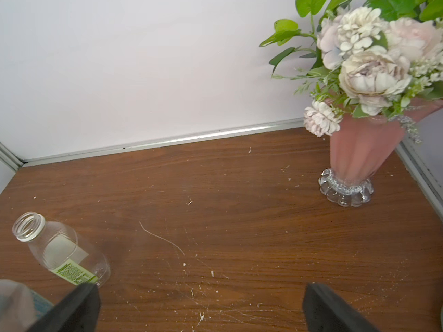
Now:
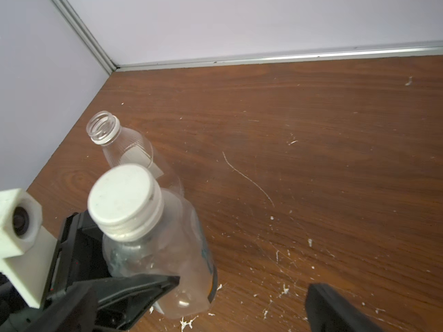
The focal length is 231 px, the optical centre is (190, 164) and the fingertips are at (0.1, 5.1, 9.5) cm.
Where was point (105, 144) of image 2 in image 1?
[31, 241]
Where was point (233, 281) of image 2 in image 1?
[163, 328]
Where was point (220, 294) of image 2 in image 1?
out of view
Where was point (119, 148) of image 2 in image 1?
[44, 241]
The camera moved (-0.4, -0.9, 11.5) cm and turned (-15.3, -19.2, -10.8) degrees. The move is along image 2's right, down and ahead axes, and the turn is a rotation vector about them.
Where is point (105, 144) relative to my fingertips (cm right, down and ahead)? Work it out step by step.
Match in image 1: (31, 241)
Lens distortion: small
Corrected for the turn = (31, 241) rotated by (15.3, 19.2, 10.8) degrees = (126, 151)
Parallax in x = 126 - 105 = 21 px
Pixels from centre = 126 - 190 = -64 px
Depth = (focal length · move right - pixels from centre · move ahead) / parallax = (231 · (-0.4) - (-64) · 11.5) / 21 = (-92.4 - (-736)) / 21 = 643.6 / 21 = 30.6 cm
Right of the camera ≈ -11.4 cm
Down from the camera ≈ -2.4 cm
Offset = (right, down, depth) - fingertips = (-11.4, -2.4, 30.6) - (0.1, 5.1, 9.5) = (-11.5, -7.5, 21.1) cm
Would the fingertips close on that exact spot? no
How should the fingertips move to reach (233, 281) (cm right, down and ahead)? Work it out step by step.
Match in image 1: (163, 328)
Lens distortion: small, but non-square pixels can throw off triangulation
Depth ≈ 32.2 cm
Right of the camera ≈ 5.9 cm
Down from the camera ≈ 15.3 cm
Offset = (right, down, depth) - fingertips = (5.9, 15.3, 32.2) - (0.1, 5.1, 9.5) = (5.8, 10.2, 22.7) cm
Would the fingertips close on that exact spot? no
